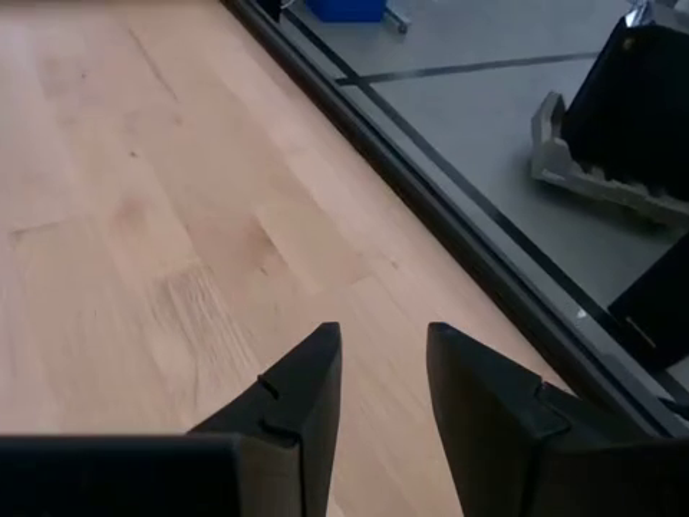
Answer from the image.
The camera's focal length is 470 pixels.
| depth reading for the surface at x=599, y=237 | 181.1 centimeters |
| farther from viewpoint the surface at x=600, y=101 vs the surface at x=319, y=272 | The surface at x=600, y=101 |
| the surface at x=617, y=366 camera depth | 27.7 centimeters |
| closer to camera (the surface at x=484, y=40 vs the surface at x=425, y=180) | The surface at x=425, y=180 |
